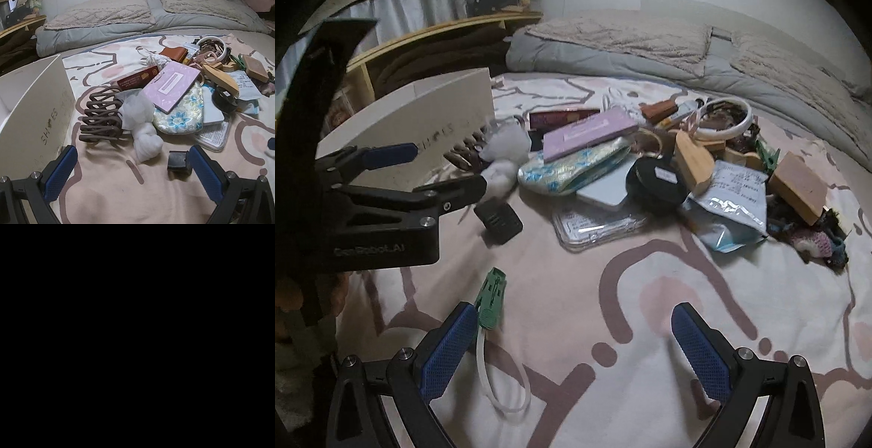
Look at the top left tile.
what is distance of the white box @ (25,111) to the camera About 4.3 inches from the camera.
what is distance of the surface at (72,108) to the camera About 9.8 inches from the camera.
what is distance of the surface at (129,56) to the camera About 15.3 inches from the camera.
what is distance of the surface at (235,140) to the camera About 6.0 inches from the camera.
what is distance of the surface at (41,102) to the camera About 5.7 inches from the camera.
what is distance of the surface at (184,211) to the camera About 4.1 inches from the camera.
